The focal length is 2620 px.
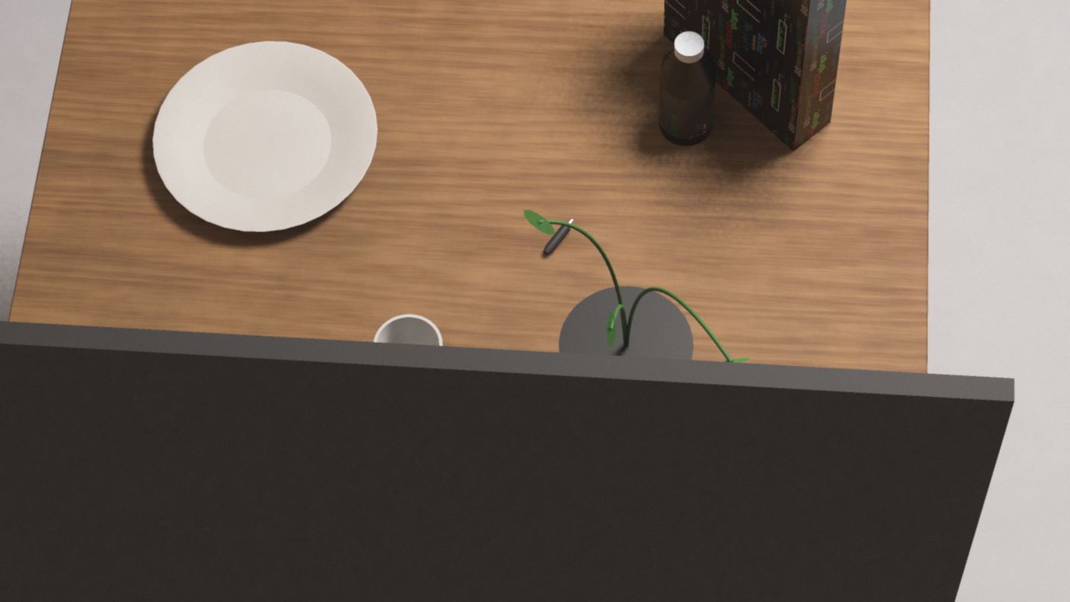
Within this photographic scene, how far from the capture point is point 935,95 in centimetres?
357.6

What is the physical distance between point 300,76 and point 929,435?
1018mm

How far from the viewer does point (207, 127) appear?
2.827 m

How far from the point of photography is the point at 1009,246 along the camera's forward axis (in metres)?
3.460

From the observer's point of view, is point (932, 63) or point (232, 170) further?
point (932, 63)

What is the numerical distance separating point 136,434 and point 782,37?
0.830 meters

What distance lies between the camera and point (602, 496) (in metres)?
2.233

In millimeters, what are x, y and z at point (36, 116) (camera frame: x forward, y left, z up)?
(3601, 685, 254)

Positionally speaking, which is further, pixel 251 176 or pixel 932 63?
pixel 932 63

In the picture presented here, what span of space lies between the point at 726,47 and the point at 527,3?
25.6 centimetres

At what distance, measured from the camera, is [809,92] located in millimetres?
2712

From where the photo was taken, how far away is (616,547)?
7.629ft

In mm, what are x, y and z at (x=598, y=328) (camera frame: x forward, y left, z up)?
(2566, -62, -27)

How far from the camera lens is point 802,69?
265.8 cm

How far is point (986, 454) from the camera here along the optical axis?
2102mm

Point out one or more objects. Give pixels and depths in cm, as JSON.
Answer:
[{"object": "plug", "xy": [557, 238], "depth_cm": 274.1}]

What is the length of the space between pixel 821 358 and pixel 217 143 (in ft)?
2.260

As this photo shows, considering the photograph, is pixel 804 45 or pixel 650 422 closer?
pixel 650 422
